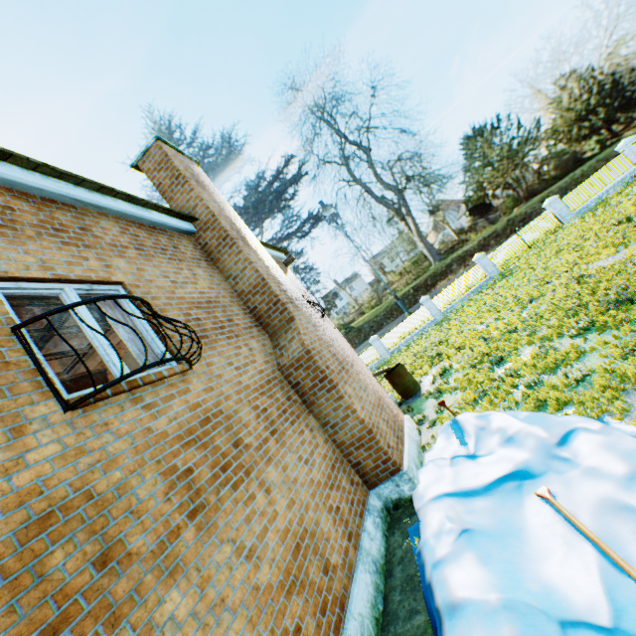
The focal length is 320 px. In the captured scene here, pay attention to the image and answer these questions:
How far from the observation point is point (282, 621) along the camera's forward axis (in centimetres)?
356

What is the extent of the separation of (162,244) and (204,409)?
4.17 meters

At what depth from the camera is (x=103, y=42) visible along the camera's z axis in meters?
54.4

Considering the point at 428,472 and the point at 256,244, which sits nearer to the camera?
the point at 428,472

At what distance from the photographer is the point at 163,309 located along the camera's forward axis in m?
5.57

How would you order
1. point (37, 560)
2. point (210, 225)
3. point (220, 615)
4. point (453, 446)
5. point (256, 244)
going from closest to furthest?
point (37, 560), point (220, 615), point (453, 446), point (210, 225), point (256, 244)

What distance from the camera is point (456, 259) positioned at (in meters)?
73.9

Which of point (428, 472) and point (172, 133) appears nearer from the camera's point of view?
point (428, 472)

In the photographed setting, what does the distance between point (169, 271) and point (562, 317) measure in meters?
10.6

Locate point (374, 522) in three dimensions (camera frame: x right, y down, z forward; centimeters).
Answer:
(108, 392, 611)

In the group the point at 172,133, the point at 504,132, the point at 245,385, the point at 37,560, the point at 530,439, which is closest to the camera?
the point at 37,560

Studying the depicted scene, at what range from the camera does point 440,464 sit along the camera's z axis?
4383 mm

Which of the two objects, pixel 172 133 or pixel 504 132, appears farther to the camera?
pixel 172 133

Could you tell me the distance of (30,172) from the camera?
15.9 ft

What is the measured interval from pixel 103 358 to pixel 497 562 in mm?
4771

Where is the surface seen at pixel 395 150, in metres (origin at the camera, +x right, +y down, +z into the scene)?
(16.57, -36.04, 68.44)

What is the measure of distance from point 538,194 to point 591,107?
14213 millimetres

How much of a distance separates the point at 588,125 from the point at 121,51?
8036 centimetres

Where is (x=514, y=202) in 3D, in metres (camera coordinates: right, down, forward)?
(39.27, -23.16, 63.62)

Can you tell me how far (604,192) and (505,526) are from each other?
28785 millimetres

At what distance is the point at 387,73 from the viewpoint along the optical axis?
2363 inches

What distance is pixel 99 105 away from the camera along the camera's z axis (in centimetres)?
6006

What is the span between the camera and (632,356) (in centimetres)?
577
